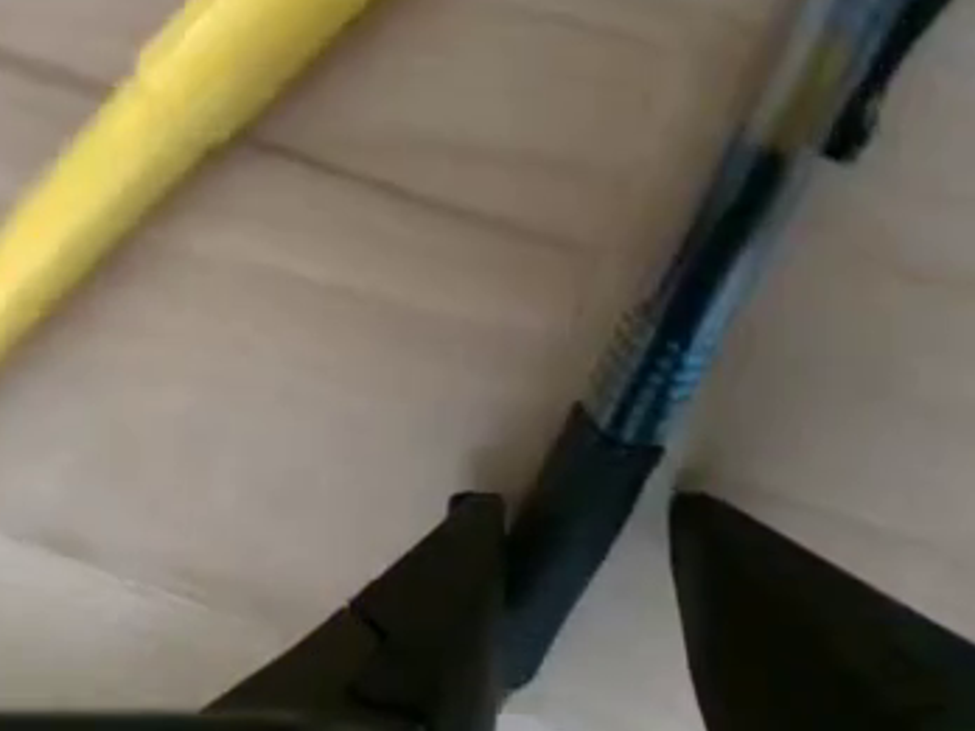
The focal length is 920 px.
Is the target, the black pen seen at (780, 155), left or right of where the fingers are? Answer in JSON.
=> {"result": "right"}
my fingertips and the yellow pen seen at (155, 119): how far apart? [cm] Answer in JSON.
=> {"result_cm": 6.5}
What is the distance between the camera and the black pen seen at (780, 155)? [cm] Answer in JSON.
=> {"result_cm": 7.9}
How far is the black pen seen at (780, 155) displaced vertically from the end effector's aim, in the end effector frame? [cm] Answer in JSON. Count down as positive.
=> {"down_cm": -4.5}
